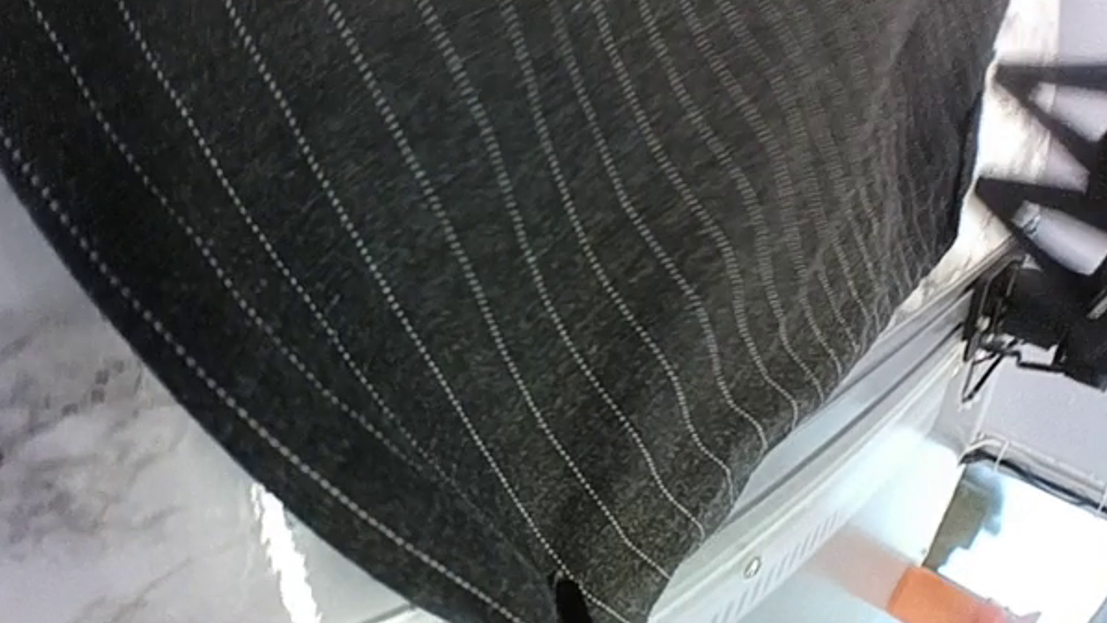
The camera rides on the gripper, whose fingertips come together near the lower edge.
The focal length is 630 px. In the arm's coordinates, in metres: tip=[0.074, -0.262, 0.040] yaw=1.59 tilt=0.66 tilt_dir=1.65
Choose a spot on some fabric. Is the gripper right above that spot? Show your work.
Fabric: at (499, 167)
Going straight down, the gripper lands at: (492, 556)
Offset right in the image ≈ 0.017 m
Offset up in the image ≈ 0.064 m
Image right, in the arm's axes = (cos(yaw), sin(yaw)) = (cos(1.59), sin(1.59)) = (-0.019, 1.000)
Image up, in the arm's axes = (-sin(yaw), cos(yaw)) = (-1.000, -0.019)
Move = offset right × image right + offset up × image up = 0.017 × (-0.019, 1.000) + 0.064 × (-1.000, -0.019) = (-0.064, 0.016) m
Goal = tip + move = (0.074, -0.262) + (-0.064, 0.016) = (0.010, -0.246) m
Length of the move = √((-0.064)² + 0.016²) = 0.066 m
Lined up (within 0.02 m)? 0.066 ≥ 0.02, so no
